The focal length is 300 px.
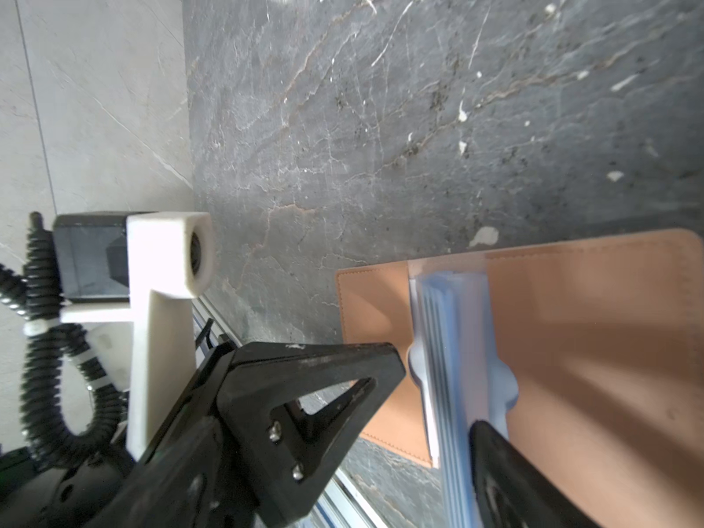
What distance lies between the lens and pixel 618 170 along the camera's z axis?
3.80 inches

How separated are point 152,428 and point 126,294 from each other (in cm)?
5.1

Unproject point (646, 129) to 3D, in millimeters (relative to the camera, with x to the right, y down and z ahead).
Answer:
(88, -38, 91)

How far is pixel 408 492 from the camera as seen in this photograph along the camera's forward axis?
7.30 inches

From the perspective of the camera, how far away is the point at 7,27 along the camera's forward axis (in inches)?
14.60

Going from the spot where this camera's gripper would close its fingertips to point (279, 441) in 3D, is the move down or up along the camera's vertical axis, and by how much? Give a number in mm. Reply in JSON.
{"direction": "down", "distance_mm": 20}

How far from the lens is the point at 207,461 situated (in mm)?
81

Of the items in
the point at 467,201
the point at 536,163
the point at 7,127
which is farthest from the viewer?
the point at 7,127

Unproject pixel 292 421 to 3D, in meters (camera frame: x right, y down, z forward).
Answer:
(-0.029, 0.070, 0.141)

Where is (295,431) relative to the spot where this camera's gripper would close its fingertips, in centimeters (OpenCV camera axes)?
(-2.3, 2.4, 4.4)

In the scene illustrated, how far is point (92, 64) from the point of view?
429mm

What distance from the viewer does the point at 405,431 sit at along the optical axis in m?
0.180

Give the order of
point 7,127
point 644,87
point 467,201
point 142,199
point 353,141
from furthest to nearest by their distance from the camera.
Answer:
1. point 142,199
2. point 7,127
3. point 353,141
4. point 467,201
5. point 644,87

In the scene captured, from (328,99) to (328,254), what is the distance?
99 mm

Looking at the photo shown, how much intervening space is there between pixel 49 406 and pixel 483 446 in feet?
0.477

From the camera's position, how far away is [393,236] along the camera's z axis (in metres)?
0.169

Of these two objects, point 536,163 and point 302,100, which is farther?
point 302,100

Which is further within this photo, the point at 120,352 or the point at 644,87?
the point at 120,352

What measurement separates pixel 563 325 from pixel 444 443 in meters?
0.059

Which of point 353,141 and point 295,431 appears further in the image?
point 353,141

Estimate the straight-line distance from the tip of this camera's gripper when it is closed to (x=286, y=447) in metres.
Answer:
0.046

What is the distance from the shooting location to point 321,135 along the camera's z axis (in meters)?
0.207

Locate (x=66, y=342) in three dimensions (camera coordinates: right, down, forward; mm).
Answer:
(-109, 28, 109)

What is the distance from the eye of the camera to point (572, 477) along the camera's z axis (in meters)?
0.114

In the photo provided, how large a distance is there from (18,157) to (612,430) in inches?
26.22

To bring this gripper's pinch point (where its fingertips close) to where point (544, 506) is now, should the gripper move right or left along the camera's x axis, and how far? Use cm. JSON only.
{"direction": "right", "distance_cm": 4.6}

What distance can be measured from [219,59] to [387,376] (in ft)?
1.199
